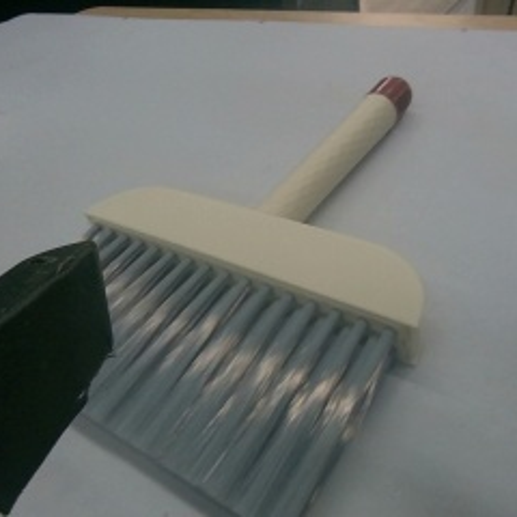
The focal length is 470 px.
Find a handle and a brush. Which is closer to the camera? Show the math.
Handle: pixel (371, 121), depth: about 25.3 cm
Brush: pixel (266, 306), depth: about 18.7 cm
Compare the depths: 18.7 < 25.3
Closer to the camera: brush
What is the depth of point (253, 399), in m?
0.16
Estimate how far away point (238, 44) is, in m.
0.43
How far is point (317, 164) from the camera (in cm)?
23.0
